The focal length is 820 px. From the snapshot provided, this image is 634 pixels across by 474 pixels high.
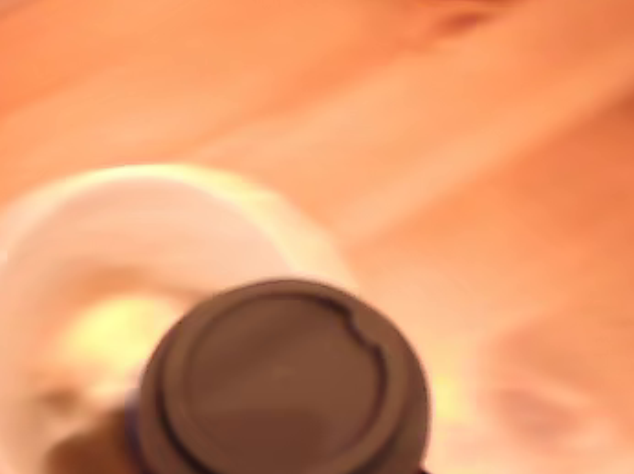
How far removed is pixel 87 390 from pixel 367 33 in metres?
0.16

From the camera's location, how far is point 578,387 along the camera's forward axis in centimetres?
25.0

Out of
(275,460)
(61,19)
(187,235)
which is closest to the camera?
(275,460)

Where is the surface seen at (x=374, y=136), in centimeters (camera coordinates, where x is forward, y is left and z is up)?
(27.4, -1.9, 3.3)

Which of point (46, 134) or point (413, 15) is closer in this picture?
point (46, 134)

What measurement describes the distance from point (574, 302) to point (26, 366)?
0.533 ft

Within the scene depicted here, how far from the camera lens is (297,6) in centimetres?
29.0

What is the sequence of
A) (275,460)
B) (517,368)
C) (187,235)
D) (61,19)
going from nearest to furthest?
(275,460) → (187,235) → (517,368) → (61,19)

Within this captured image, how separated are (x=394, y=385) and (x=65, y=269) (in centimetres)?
12.1

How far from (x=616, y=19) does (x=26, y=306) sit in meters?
0.22

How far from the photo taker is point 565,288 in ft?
0.86

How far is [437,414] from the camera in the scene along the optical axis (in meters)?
0.24

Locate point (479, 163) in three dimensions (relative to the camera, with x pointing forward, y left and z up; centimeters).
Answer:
(27.4, -5.2, 2.3)

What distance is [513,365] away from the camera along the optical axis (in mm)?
250

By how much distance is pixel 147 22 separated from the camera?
0.28 m

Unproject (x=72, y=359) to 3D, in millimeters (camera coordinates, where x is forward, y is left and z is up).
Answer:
(203, 61, -31)

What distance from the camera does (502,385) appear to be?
0.25 m

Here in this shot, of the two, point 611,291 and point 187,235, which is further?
point 611,291

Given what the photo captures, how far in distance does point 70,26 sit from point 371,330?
0.732 ft

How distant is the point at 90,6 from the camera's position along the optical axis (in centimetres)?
28.2

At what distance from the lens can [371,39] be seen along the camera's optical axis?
287mm

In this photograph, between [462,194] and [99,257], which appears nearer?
[99,257]
